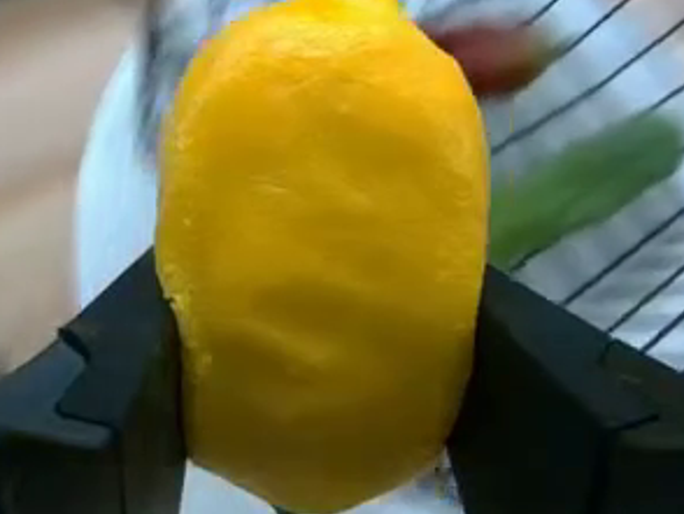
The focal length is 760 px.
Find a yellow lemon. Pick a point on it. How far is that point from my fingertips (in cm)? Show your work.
Where the fingertips would meet: pixel (324, 279), depth ≈ 11.0 cm
Yellow lemon: pixel (319, 191), depth ≈ 7.9 cm
Ahead = object depth - fingertip depth = 7.9 - 11.0 = -3.1 cm
Right of the fingertips ≈ -0.3 cm
Down from the fingertips ≈ -1.4 cm
Straight-line distance = sqrt(ahead^2 + right^2 + down^2) = sqrt((-3.1)^2 + (-0.3)^2 + (-1.4)^2) = 3.4 cm
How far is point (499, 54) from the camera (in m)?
0.364
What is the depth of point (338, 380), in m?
0.083
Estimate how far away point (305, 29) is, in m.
0.081
